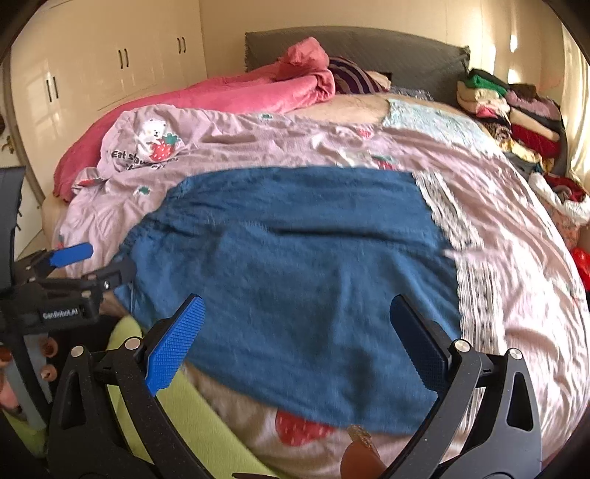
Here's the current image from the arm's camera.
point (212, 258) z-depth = 25.3 centimeters.
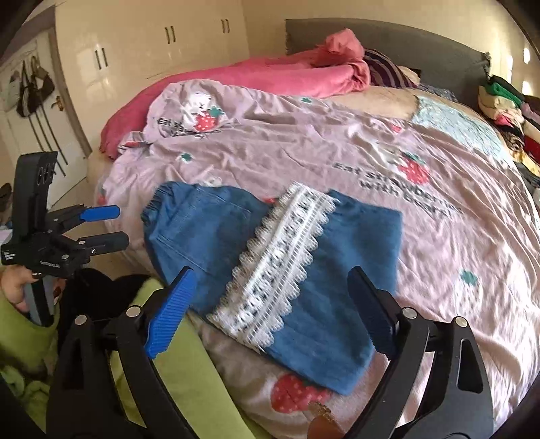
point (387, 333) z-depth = 6.3 centimeters.
